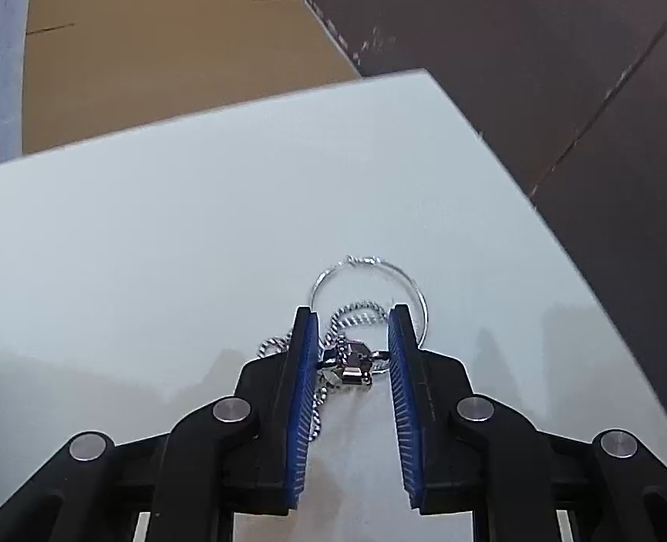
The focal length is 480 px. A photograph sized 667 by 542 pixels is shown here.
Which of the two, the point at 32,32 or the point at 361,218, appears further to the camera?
the point at 32,32

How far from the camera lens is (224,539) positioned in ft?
0.18

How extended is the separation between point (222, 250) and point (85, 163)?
0.08 meters

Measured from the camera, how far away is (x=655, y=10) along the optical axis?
393 mm

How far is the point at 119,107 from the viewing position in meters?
0.77

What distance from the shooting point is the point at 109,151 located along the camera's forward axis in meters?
0.20

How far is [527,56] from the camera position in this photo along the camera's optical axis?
0.58 m

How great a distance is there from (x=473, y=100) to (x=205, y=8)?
2.185ft

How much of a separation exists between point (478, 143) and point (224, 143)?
0.15 metres

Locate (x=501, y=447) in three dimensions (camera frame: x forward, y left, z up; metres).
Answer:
(0.067, -0.026, -0.028)

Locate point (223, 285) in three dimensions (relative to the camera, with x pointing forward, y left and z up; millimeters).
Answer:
(192, 45, -7)

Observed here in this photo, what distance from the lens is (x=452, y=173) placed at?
0.817ft

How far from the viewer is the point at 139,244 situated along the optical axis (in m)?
0.19

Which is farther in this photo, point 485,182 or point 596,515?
point 485,182

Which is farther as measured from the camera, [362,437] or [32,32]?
[32,32]

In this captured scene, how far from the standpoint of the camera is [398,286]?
0.21 meters

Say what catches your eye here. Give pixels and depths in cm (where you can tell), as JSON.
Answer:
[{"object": "small charm", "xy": [349, 359]}, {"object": "white table", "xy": [164, 247], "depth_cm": 19.3}]

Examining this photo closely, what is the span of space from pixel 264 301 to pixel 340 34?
94.8cm
